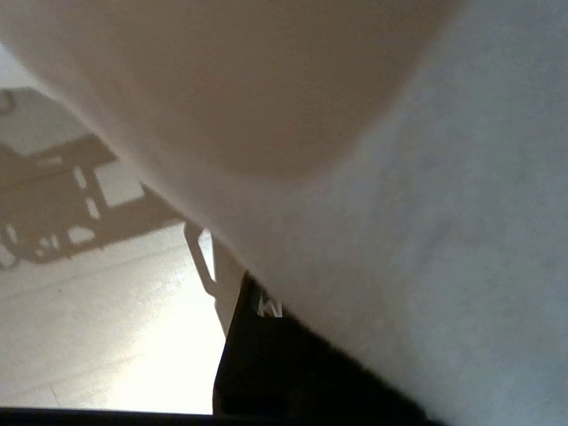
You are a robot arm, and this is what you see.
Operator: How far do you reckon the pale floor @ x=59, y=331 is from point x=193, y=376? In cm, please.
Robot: The distance is about 28.8 cm.
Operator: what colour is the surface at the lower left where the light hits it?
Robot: It's a pale cream, nearly white where it's brightest.
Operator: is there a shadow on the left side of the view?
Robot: Yes, a shadow with cut-out shapes falls across the left side.
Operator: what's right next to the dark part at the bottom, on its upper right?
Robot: A big soft-looking piece of fabric is right next to it.
